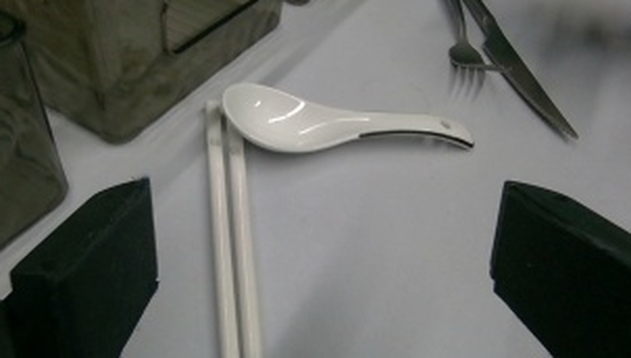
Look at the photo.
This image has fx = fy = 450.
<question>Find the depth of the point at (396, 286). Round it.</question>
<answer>19 centimeters.</answer>
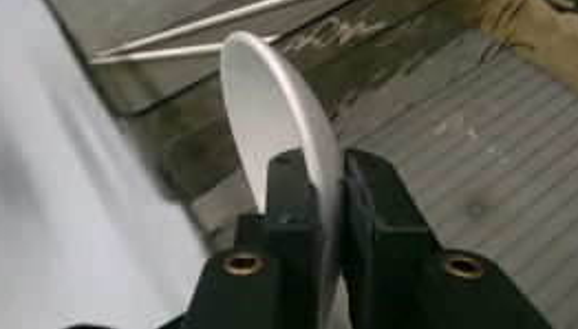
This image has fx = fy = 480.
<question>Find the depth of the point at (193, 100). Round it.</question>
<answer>22 centimeters.</answer>
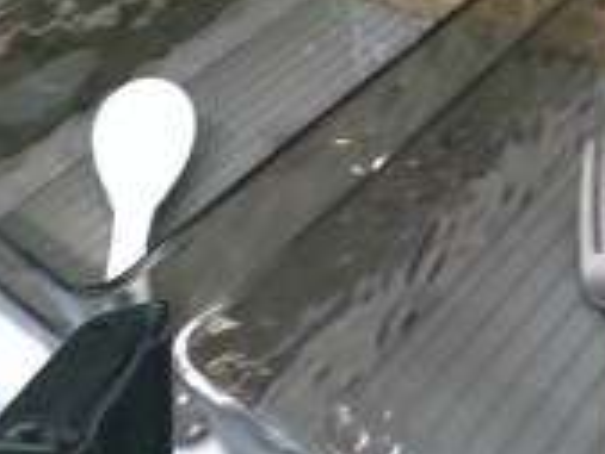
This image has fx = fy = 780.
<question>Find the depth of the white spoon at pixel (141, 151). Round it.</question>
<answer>32 centimeters.</answer>
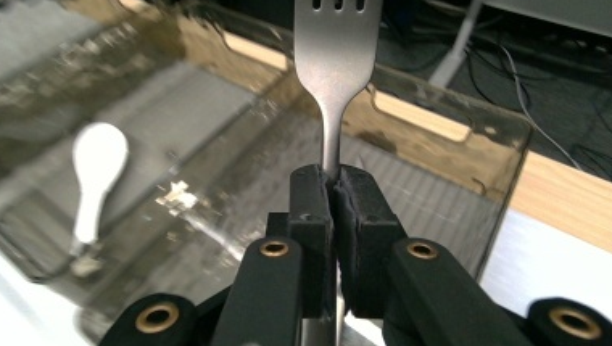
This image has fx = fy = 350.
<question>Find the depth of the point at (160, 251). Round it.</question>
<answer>19 centimeters.</answer>
